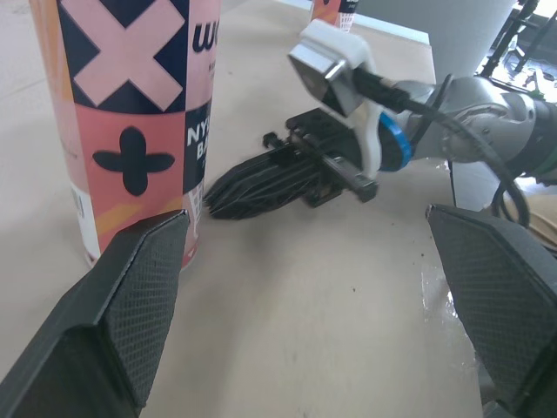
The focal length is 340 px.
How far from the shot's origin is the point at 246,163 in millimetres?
234

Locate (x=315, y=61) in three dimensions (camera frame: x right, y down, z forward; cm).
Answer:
(2.0, -7.8, 18.3)

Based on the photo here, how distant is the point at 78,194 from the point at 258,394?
0.119 metres

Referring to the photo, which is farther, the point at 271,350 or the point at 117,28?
the point at 271,350

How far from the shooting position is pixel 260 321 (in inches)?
7.36

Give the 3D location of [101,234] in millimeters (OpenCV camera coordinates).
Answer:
(-74, 12, 142)

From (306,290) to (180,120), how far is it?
0.427 feet

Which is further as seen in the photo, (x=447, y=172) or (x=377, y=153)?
(x=447, y=172)

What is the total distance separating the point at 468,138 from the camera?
0.531 feet

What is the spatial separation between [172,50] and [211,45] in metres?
0.019

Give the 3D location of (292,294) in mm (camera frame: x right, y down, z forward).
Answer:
(9, 53, 204)

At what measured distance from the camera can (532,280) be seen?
6.0 centimetres

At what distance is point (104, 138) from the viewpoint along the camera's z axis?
115 mm

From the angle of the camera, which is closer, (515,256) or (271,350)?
(515,256)

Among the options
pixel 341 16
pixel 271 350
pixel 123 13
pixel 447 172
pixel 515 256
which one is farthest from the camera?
pixel 341 16

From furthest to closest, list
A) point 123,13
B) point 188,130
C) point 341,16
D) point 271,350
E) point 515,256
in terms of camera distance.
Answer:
1. point 341,16
2. point 271,350
3. point 188,130
4. point 123,13
5. point 515,256

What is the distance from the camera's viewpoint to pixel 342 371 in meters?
0.176

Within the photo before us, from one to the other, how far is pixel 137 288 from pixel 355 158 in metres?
0.180

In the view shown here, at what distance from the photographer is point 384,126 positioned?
0.763 ft

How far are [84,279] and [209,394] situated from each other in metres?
0.117

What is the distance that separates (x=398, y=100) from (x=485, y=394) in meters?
0.167

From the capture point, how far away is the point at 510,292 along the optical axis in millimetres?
65

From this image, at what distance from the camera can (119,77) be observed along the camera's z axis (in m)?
0.103
